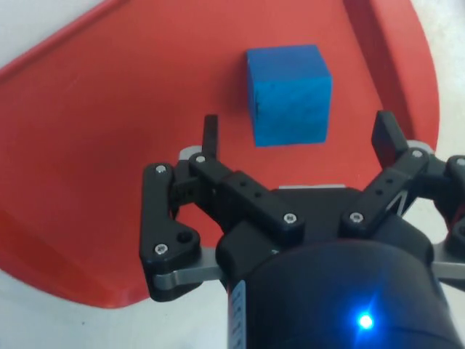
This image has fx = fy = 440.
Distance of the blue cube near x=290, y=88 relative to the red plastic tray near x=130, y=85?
5.4 inches
